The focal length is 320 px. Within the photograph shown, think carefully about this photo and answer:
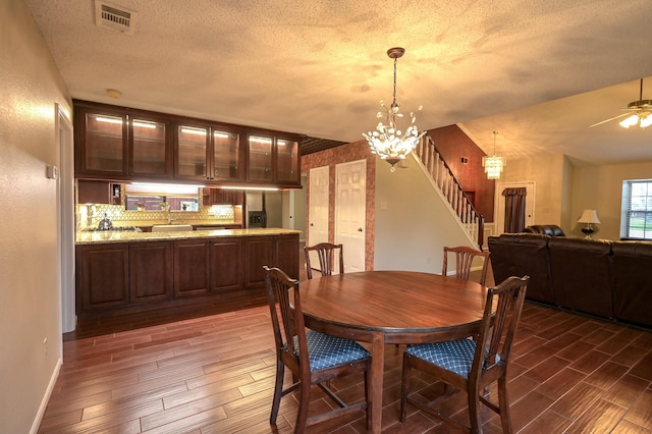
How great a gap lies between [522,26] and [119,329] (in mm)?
4354

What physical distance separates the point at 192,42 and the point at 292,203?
7.32 m

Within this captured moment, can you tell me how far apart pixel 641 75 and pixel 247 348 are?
4.19 m

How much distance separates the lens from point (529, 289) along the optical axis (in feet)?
14.3

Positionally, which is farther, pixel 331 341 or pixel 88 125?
pixel 88 125

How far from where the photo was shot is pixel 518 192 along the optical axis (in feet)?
27.7

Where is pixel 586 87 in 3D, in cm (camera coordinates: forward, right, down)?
(303, 243, -121)

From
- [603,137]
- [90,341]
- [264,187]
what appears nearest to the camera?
[90,341]

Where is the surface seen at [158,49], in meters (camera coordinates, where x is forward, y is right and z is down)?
(2.41, -1.24, -1.24)

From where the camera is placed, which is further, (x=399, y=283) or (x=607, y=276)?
(x=607, y=276)

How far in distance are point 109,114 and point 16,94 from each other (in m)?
2.48

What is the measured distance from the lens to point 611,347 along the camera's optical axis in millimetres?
3014

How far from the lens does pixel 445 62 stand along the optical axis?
101 inches

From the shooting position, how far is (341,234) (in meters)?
6.08

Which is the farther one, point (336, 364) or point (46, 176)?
point (46, 176)

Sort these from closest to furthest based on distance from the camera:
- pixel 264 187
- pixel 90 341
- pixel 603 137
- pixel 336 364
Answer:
pixel 336 364 → pixel 90 341 → pixel 264 187 → pixel 603 137

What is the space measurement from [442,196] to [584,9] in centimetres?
433

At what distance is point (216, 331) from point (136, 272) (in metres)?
1.35

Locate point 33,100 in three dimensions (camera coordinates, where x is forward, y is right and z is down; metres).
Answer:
(1.95, -1.76, -0.70)

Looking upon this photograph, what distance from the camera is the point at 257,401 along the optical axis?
7.10 ft

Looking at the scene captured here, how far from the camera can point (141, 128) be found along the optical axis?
404cm

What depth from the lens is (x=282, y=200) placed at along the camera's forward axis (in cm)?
1012

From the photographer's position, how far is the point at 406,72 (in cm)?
279
